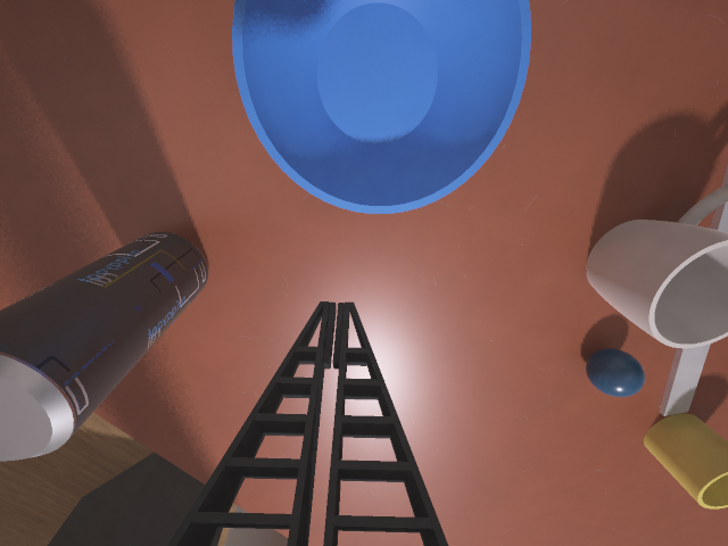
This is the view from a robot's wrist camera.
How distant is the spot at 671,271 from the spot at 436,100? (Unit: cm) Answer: about 16.9 centimeters
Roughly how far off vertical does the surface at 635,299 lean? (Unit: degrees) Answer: about 2 deg
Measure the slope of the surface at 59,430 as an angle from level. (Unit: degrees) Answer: about 45 deg
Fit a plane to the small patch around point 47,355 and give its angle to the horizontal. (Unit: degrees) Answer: about 90 deg
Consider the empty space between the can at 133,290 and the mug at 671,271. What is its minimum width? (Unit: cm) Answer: about 28.2 centimeters
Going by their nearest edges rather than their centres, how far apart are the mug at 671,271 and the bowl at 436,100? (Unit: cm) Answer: about 12.3 centimeters
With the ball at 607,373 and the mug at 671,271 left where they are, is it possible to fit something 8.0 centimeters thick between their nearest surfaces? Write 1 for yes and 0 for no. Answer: 0
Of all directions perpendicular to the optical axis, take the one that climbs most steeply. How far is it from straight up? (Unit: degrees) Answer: about 66 deg
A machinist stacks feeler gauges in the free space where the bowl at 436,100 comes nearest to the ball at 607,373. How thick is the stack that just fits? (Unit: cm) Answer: about 20.7 centimeters
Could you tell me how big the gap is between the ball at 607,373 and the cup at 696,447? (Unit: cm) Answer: about 10.9 centimeters
